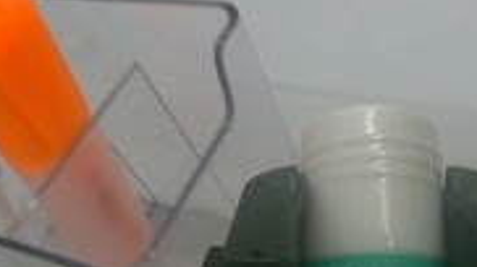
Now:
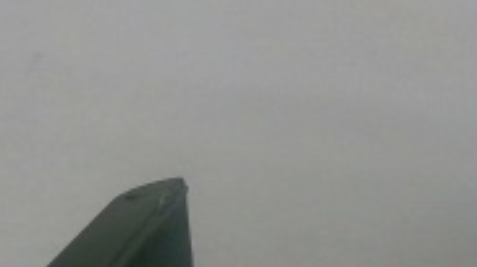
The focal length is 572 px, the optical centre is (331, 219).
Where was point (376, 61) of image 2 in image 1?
out of view
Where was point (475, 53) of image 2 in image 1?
out of view
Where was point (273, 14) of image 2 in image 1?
out of view
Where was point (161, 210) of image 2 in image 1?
on the gripper
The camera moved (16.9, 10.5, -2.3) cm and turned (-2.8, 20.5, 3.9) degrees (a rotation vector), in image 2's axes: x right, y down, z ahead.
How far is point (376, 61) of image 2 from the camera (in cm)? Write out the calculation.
Same point in image 1: out of view, so can't triangulate
Estimated depth ≈ 20.2 cm
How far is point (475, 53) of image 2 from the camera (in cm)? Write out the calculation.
Same point in image 1: out of view, so can't triangulate
Estimated depth ≈ 20.6 cm
